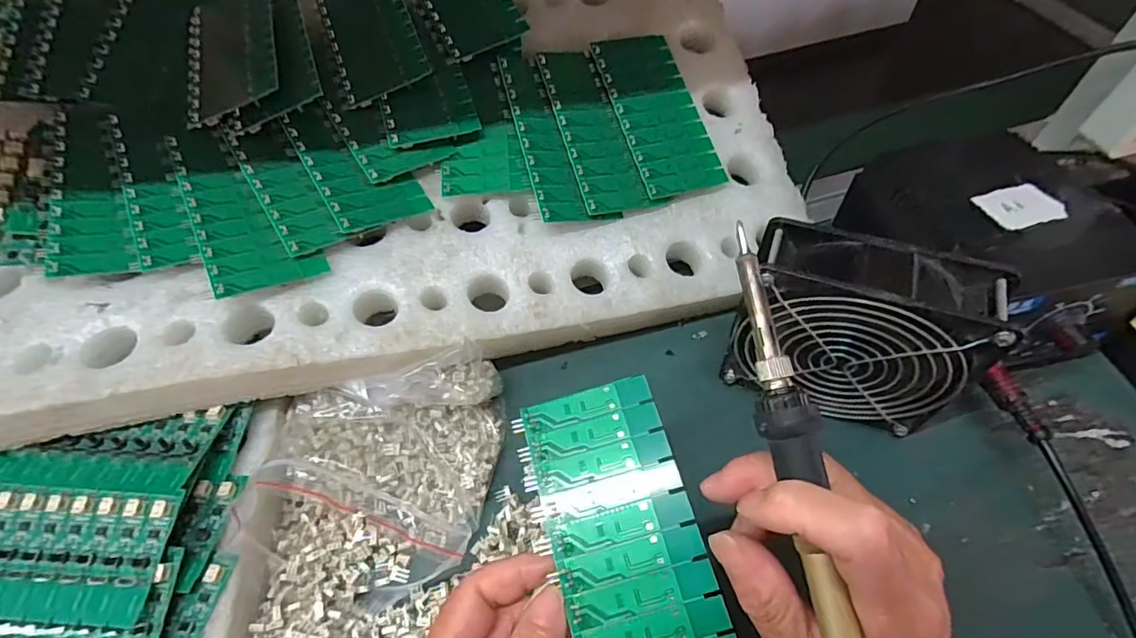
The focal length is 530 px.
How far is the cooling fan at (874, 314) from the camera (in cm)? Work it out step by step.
Endpoints: (760, 276), (1021, 335)
Physical span: about 15.4 cm
Apparent span = sqrt((1021 - 760)^2 + (335 - 276)^2) = 268 px
Depth = focal length * physical span / apparent span = 530 * 15.4 / 268 = 30.5 cm
